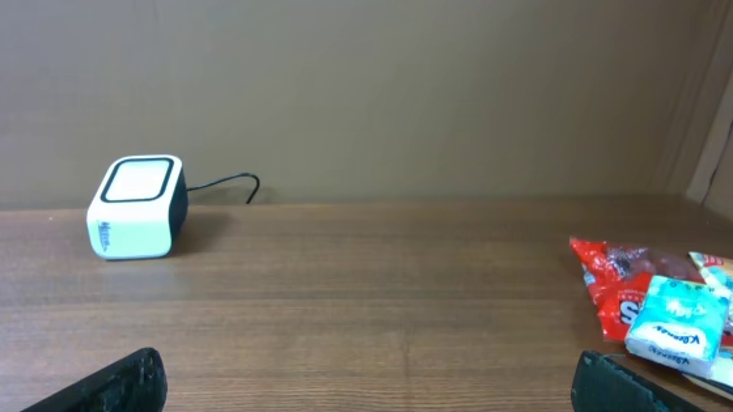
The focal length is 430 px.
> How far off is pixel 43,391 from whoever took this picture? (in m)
0.317
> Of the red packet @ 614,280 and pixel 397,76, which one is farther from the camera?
pixel 397,76
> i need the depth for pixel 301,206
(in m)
0.625
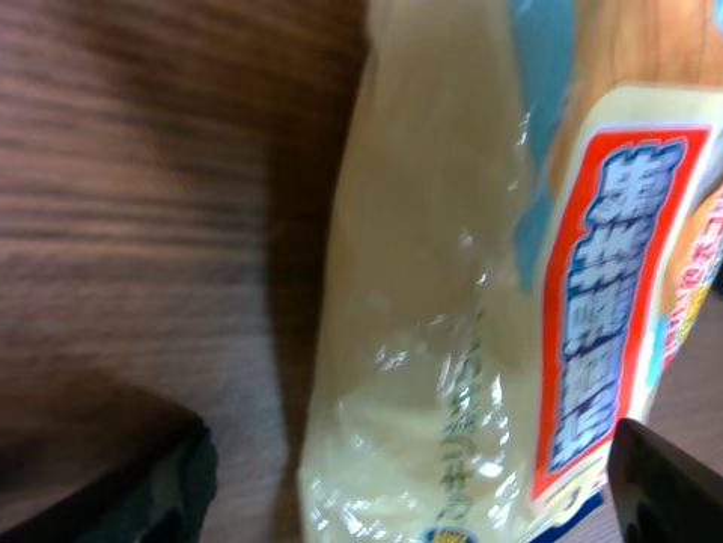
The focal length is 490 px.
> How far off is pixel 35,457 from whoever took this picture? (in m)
0.086
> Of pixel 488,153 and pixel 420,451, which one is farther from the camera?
pixel 420,451
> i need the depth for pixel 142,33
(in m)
0.066
